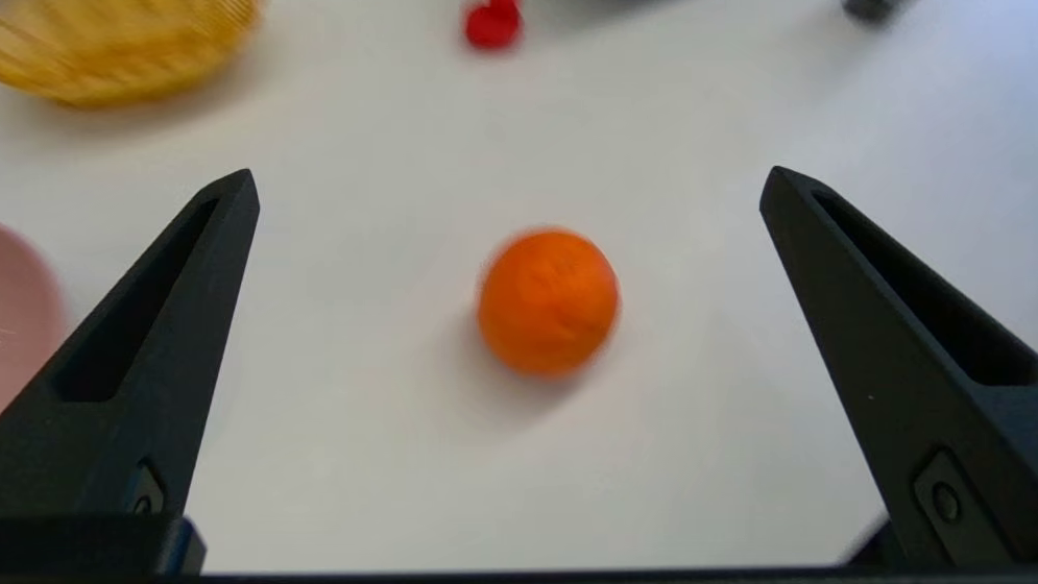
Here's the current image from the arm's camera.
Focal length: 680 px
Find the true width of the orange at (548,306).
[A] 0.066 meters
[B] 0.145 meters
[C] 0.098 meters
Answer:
[A]
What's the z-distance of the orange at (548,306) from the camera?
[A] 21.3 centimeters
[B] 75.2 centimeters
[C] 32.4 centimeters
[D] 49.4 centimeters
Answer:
[C]
